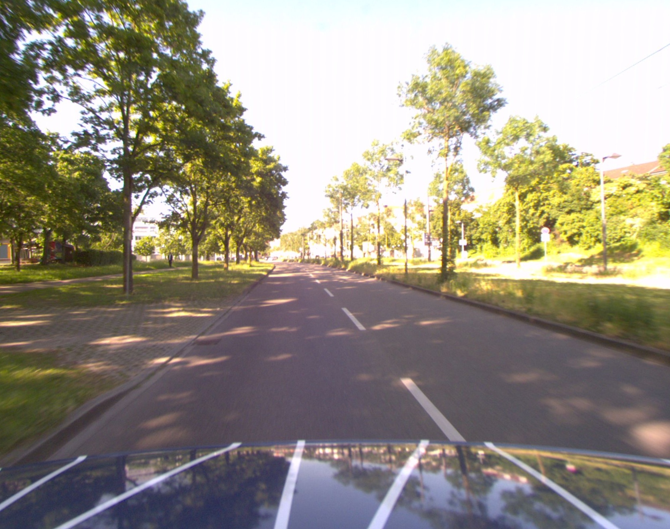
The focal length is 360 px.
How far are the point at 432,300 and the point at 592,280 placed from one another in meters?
9.68

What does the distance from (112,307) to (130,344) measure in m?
4.65

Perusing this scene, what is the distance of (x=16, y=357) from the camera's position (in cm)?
577

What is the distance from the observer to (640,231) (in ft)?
105

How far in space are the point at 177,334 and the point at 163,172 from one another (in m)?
7.25

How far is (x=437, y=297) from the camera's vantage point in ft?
40.9

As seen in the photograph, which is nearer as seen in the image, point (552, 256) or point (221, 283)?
point (221, 283)

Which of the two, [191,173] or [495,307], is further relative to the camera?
[191,173]

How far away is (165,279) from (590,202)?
38.5 m

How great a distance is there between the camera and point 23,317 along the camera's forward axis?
879 cm

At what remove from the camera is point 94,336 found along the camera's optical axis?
7219 mm

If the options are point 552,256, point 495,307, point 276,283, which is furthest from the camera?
point 552,256

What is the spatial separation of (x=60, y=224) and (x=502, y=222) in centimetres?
5140

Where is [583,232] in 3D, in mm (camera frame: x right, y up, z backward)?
(23504, 3139, -37506)

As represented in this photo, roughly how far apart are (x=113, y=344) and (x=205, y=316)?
3185 mm

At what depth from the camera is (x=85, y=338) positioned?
7.09 meters

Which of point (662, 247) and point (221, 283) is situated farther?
point (662, 247)

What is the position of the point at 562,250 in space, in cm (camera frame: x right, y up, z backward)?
(2250, 143, -3911)

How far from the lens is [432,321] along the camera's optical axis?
8.78m

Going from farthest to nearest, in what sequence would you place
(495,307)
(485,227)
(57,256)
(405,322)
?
(485,227)
(57,256)
(495,307)
(405,322)

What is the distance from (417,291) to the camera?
1440 cm

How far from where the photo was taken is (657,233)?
2928 centimetres

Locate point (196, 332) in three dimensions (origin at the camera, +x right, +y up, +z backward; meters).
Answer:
(-3.21, -1.55, -8.08)
